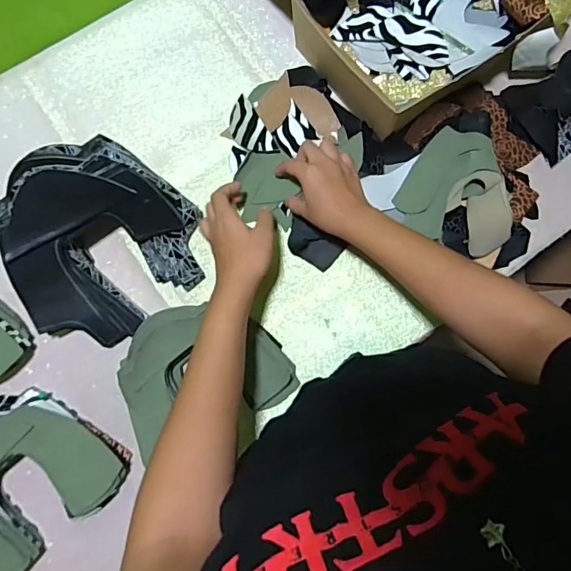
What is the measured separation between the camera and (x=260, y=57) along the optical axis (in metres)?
0.607

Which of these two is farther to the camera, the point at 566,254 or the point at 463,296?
the point at 566,254

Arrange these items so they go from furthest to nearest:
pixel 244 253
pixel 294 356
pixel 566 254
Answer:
pixel 566 254 > pixel 294 356 > pixel 244 253

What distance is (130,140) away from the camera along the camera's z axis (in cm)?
60.4

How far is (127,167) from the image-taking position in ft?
1.708

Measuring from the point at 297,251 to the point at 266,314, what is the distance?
8.4 centimetres

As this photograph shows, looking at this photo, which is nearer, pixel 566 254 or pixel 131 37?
pixel 131 37

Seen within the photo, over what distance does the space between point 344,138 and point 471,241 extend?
0.658ft

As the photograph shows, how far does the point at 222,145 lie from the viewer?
59.5 centimetres

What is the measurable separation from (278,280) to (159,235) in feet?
0.495

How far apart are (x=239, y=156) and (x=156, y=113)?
0.130 meters

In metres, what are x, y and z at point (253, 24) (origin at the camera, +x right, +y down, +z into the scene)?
(-0.046, -0.370, 0.608)

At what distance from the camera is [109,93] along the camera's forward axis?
0.614 meters

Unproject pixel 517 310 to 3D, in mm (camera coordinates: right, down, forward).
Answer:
(192, 18, 379)

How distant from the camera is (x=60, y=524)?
1.971 ft

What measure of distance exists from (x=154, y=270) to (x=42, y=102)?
28.0 centimetres

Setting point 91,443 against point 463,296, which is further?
point 91,443

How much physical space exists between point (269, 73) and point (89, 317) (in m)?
0.377

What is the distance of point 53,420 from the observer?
0.545 m

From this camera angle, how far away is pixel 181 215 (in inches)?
22.35

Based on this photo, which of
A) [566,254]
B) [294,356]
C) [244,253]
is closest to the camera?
[244,253]

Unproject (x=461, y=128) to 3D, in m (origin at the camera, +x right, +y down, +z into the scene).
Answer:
(0.225, -0.202, 0.552)

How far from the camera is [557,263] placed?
48.23 inches
